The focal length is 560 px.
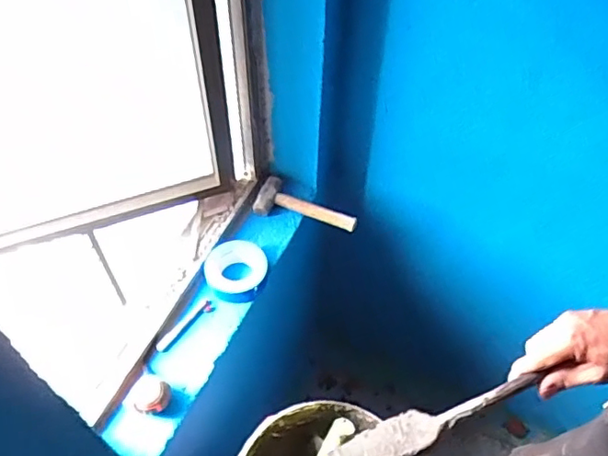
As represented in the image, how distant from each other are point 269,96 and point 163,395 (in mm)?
669

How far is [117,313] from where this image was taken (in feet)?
7.083

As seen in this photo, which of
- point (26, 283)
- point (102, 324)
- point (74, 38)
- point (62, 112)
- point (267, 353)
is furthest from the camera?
point (102, 324)

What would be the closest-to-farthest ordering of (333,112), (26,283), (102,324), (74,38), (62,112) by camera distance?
(74,38) < (62,112) < (333,112) < (26,283) < (102,324)

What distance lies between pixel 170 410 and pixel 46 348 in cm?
120.4

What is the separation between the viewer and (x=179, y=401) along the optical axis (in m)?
1.060

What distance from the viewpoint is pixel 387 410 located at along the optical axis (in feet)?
7.116

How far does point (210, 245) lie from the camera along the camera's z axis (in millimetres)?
1267

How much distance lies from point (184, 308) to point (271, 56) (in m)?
0.558

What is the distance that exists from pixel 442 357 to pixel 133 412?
4.401 ft

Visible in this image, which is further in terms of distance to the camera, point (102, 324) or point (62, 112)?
point (102, 324)

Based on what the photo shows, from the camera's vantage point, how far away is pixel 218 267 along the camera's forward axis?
1227 mm

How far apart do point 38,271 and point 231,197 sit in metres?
0.964

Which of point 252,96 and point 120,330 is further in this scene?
point 120,330

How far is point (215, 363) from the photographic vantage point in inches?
43.80

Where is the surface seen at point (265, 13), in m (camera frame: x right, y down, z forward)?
(-0.075, -0.417, 1.083)

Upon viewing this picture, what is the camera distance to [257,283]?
3.836ft

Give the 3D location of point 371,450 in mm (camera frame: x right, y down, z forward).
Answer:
(65, 216, 536)

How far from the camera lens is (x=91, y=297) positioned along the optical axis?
2094mm

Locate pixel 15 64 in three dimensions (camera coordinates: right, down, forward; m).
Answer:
(-0.488, -0.276, 0.955)

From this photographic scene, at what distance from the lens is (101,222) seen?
127.9 centimetres

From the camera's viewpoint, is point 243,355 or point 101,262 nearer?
point 243,355

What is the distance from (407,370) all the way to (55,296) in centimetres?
131.3
